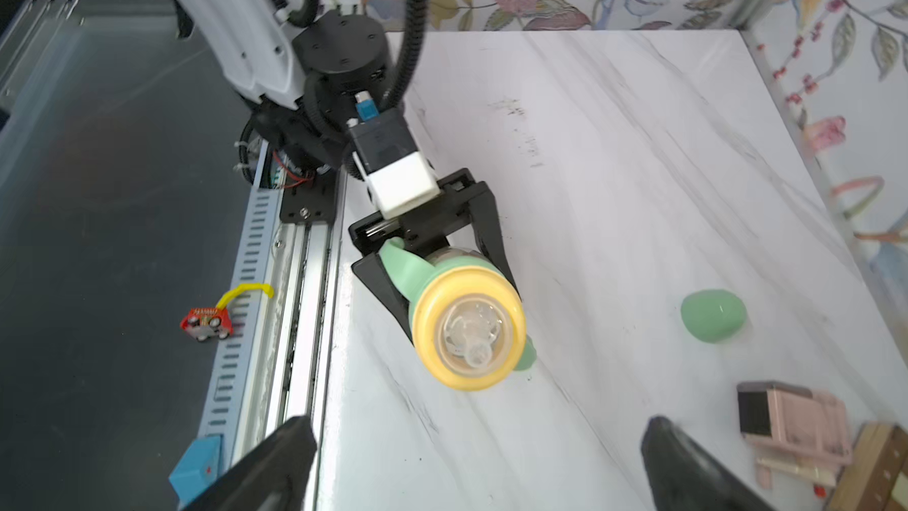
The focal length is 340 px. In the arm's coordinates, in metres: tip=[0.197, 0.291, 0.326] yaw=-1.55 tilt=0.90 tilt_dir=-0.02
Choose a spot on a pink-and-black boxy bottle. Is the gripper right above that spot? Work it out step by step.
Pink-and-black boxy bottle: at (791, 417)
Spot straight below the gripper: (460, 423)
Gap right in the picture: about 0.331 m
Gap up in the picture: about 0.009 m
Picture right, in the arm's axes = (cos(yaw), sin(yaw)) = (cos(-1.55), sin(-1.55)) = (0.021, -1.000)
Picture up, in the arm's axes = (-sin(yaw), cos(yaw)) = (1.000, 0.021)
Move = gap right * picture right + gap up * picture up = 0.331 * (0.021, -1.000) + 0.009 * (1.000, 0.021) = (0.016, -0.331) m
Target = tip + move = (0.197, 0.291) + (0.016, -0.331) = (0.213, -0.040) m
Length of the move = sqrt(0.016^2 + (-0.331)^2) = 0.331 m
Lined up (within 0.02 m)? 0.331 >= 0.02, so no
